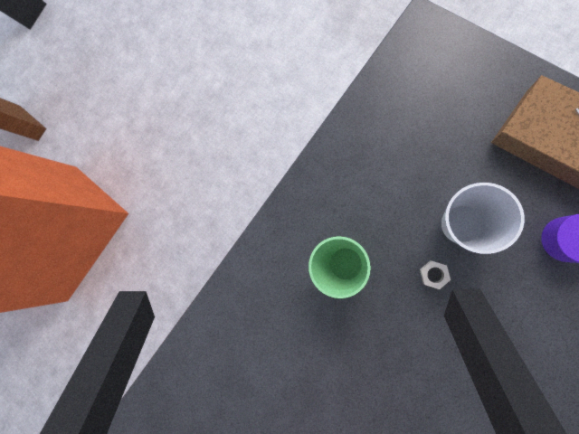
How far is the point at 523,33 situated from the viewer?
122.9cm

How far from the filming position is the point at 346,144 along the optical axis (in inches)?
20.38

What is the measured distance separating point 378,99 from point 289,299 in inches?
12.45

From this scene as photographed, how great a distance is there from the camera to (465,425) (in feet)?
1.477

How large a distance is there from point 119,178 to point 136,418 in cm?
123.3

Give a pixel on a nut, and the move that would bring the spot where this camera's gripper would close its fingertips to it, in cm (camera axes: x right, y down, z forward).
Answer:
(443, 278), offset (19.4, 5.1, 33.4)

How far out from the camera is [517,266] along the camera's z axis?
17.78 inches

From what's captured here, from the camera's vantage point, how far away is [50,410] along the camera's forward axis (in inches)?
61.24

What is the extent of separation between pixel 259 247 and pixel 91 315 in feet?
4.434

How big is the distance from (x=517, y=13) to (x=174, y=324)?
1.718 meters

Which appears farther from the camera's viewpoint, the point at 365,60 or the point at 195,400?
the point at 365,60

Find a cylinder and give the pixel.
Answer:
(562,239)

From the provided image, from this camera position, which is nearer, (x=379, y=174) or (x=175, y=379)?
(x=379, y=174)

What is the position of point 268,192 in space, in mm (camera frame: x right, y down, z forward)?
(-84, -98, 1402)

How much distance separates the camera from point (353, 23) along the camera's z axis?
1378 millimetres

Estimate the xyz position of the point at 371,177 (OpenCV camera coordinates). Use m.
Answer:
(0.116, -0.056, 0.505)

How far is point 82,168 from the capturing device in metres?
1.625

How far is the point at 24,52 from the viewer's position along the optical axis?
5.809ft

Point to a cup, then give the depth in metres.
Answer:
[339, 267], 0.501 metres

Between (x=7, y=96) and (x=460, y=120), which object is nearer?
(x=460, y=120)
